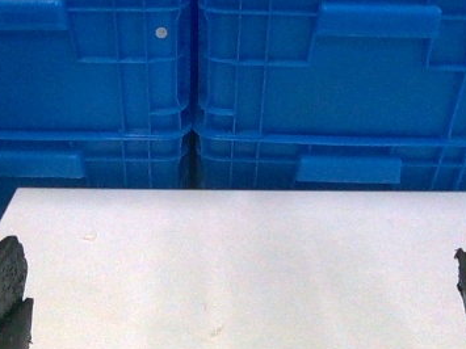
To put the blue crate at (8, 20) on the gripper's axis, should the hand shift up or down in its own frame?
down
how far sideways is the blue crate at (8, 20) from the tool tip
left: 17.2 centimeters
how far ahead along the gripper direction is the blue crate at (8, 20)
about 36.5 centimeters
